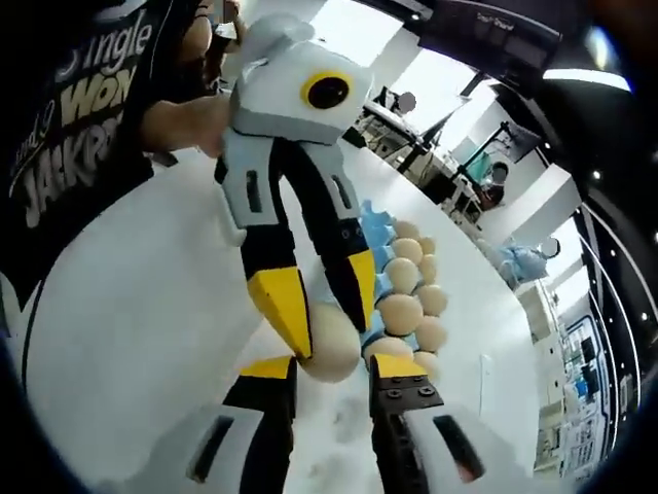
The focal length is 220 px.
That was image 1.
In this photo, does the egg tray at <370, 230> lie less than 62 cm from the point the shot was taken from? Yes
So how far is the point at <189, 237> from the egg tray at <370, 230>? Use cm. About 21.2 cm apart.
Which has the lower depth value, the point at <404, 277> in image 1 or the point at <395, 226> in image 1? Looks like the point at <404, 277> in image 1.
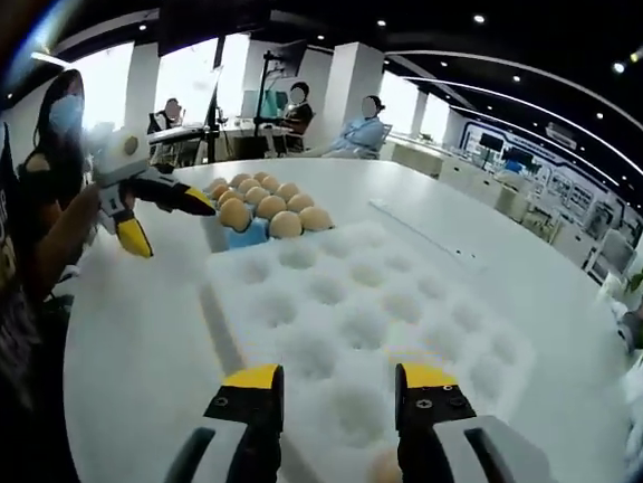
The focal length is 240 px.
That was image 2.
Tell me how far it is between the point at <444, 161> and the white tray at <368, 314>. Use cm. 287.1 cm or so.
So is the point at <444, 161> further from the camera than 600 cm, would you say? No
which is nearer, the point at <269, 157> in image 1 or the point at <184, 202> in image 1 the point at <269, 157> in image 1
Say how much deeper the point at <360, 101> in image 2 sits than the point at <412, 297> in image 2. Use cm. Close to 371.1 cm.
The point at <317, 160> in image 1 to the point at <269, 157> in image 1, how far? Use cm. ~3.5 cm
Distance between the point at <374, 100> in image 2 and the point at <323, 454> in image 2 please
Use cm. Estimated: 259.1 cm.
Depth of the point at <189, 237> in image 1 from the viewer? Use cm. Around 17.1 cm.
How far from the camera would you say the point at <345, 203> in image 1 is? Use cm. About 13.9 cm from the camera.
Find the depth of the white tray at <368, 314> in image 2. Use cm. Estimated at 19.2 cm.
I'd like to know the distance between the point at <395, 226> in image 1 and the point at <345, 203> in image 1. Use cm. Best guess: 17.5 cm.
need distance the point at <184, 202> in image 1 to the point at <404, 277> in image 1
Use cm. Around 24.7 cm.
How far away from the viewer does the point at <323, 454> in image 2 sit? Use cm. Close to 8.9 cm.
